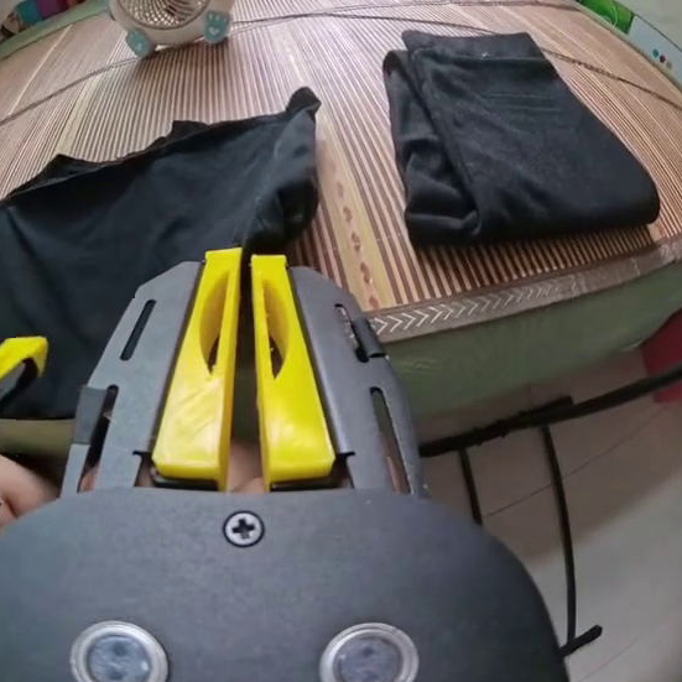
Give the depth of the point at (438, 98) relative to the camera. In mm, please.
426 millimeters

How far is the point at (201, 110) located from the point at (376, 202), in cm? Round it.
40 centimeters

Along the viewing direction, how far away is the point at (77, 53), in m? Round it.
0.65 meters

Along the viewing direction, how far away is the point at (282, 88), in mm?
522 millimeters

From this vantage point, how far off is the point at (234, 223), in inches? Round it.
16 inches

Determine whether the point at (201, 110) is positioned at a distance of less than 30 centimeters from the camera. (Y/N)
N

